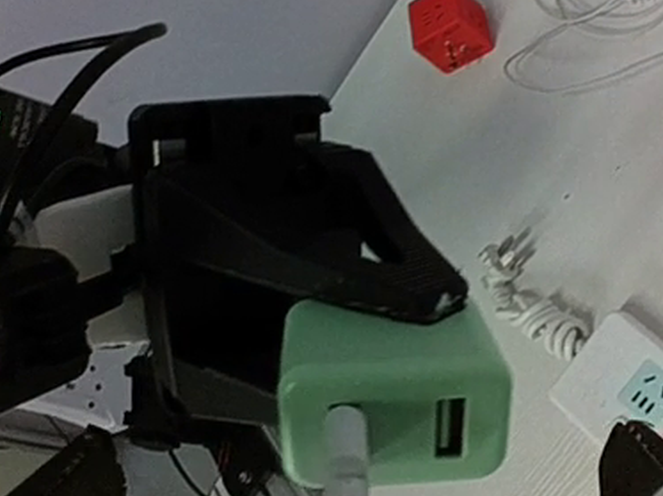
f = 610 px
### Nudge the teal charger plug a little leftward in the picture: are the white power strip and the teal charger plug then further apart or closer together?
further apart

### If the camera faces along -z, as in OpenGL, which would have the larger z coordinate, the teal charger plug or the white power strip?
the teal charger plug

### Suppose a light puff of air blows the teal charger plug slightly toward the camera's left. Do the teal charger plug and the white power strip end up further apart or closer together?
further apart

